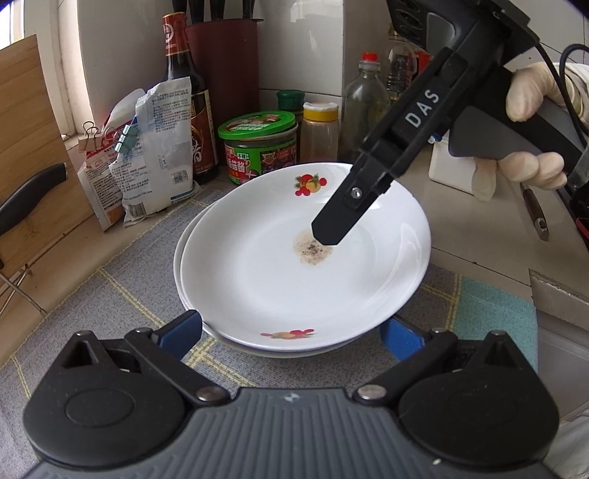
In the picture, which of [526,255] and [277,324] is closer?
[277,324]

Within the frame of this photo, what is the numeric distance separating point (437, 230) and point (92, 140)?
427 mm

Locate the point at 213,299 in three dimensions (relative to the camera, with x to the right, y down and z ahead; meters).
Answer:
(-0.050, 0.034, 0.170)

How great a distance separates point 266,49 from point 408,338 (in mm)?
442

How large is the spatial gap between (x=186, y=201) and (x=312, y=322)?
238mm

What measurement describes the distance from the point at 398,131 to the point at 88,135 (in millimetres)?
345

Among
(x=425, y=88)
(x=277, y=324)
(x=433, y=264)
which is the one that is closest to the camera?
(x=425, y=88)

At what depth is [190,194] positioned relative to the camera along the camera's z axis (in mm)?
323

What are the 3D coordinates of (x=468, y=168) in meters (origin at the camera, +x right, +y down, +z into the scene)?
(0.250, -0.112, 0.319)

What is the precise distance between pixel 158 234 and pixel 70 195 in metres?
0.112

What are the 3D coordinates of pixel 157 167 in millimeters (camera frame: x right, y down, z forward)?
(-157, -93, 283)

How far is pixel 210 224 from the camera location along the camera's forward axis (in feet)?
0.681

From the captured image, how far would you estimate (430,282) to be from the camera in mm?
221

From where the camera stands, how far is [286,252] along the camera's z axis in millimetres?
215

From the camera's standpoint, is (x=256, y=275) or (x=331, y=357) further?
(x=256, y=275)

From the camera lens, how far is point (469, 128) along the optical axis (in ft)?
0.389

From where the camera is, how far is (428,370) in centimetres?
6.7

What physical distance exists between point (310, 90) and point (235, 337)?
0.372 meters

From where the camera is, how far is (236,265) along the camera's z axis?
20.3cm

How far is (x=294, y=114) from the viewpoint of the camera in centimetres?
33.5

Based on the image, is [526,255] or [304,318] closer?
[304,318]

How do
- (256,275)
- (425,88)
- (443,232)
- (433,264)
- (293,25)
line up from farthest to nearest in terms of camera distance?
1. (293,25)
2. (443,232)
3. (433,264)
4. (256,275)
5. (425,88)

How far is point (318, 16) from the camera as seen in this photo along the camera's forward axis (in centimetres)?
28.2
